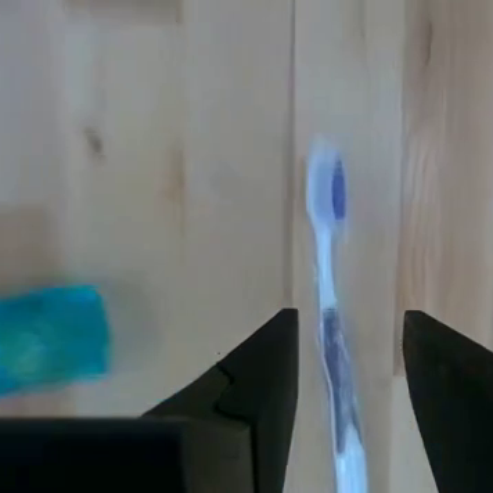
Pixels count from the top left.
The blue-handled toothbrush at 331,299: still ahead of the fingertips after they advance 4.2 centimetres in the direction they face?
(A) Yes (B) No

A

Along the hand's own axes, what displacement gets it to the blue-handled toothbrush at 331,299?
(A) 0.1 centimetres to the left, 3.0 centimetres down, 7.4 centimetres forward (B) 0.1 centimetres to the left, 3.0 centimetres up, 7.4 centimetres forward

A

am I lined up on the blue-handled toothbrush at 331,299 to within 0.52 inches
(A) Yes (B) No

B

